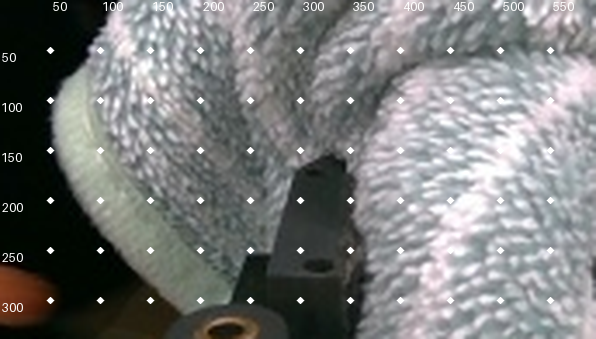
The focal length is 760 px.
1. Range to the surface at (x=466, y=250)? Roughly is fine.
7 cm
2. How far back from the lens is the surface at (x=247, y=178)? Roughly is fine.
12 cm
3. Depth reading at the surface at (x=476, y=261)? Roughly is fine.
7 cm
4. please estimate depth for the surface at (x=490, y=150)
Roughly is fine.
8 cm
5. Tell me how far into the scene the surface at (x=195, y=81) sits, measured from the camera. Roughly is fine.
11 cm
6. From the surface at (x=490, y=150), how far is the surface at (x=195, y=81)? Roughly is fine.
5 cm
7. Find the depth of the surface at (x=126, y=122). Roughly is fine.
12 cm
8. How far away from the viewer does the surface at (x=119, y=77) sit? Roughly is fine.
12 cm
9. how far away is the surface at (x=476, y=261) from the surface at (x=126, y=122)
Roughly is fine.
6 cm
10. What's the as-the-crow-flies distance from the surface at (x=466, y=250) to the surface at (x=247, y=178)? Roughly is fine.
5 cm
